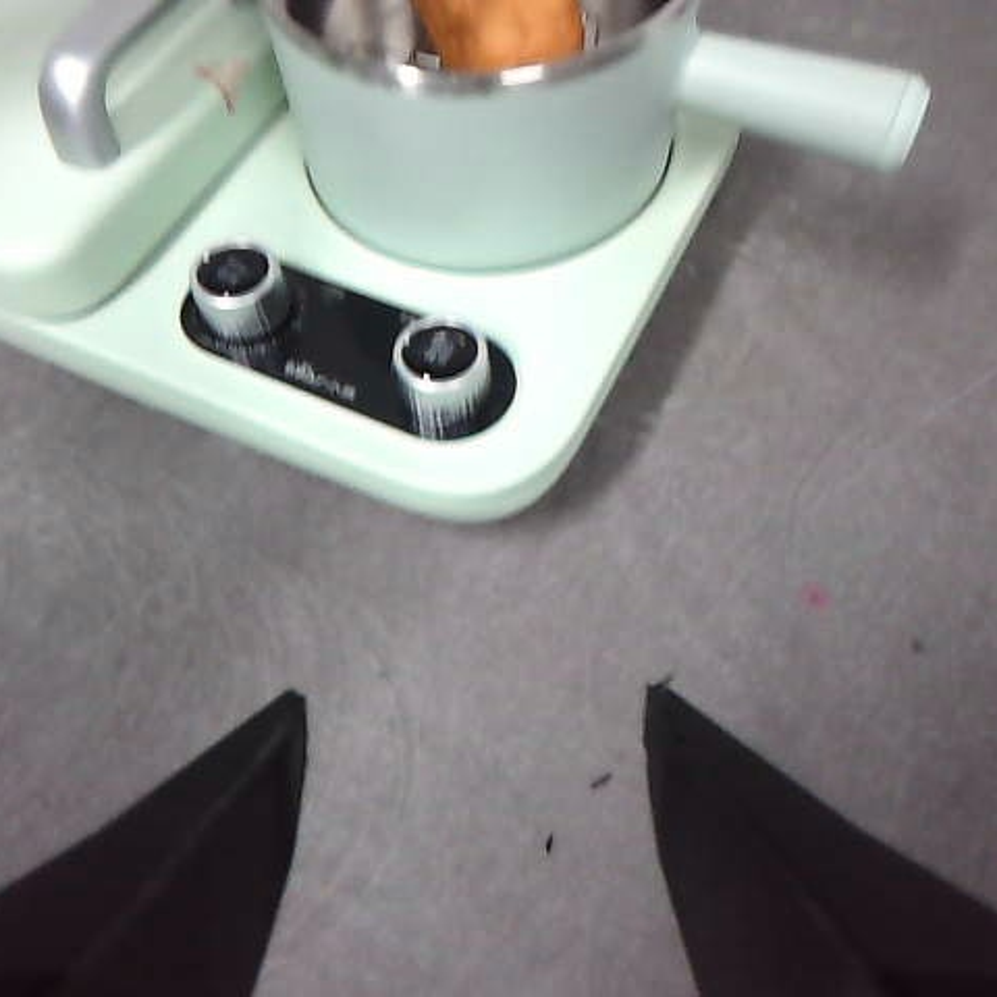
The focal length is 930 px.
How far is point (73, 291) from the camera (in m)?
0.350
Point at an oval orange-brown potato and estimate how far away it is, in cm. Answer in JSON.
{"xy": [482, 36], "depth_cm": 33.9}
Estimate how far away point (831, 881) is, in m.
0.076
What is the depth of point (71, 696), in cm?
34.2
